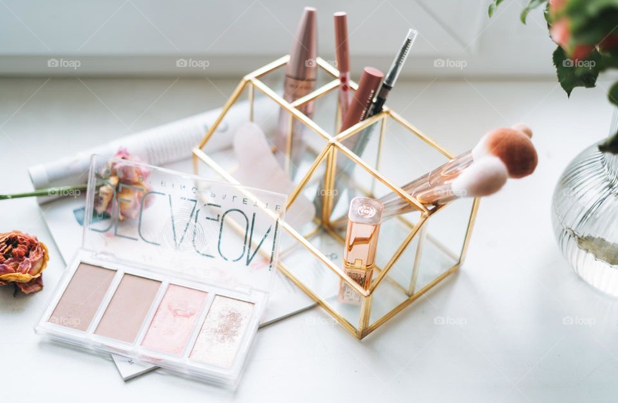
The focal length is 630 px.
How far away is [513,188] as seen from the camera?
0.75 metres

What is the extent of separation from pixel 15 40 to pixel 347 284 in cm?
49

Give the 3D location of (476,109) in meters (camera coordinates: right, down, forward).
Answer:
(0.22, -0.12, 0.83)

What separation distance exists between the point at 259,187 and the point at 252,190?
7 centimetres

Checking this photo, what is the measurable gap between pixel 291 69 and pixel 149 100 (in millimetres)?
236

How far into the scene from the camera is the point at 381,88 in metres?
0.62

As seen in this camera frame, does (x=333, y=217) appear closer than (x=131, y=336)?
No

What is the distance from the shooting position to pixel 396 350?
599mm

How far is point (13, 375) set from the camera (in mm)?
554

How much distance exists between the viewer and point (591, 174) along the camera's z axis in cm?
59

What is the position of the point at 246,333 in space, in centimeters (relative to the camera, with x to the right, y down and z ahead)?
(-6, 12, 59)

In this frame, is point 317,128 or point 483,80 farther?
point 483,80

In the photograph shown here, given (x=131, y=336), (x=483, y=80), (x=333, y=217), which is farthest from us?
(x=483, y=80)

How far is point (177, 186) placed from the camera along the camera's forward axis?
644mm

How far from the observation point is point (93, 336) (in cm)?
57

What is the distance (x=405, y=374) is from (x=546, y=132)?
40cm

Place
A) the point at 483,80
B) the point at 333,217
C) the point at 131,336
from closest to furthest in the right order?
the point at 131,336 < the point at 333,217 < the point at 483,80

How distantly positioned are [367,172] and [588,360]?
0.91 ft

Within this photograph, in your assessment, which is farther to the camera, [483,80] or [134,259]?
[483,80]

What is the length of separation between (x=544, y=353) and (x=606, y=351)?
63 millimetres

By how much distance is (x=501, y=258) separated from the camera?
27.1 inches

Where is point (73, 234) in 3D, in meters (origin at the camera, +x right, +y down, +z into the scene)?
(-0.25, 0.04, 0.67)

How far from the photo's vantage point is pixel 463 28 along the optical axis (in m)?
0.80
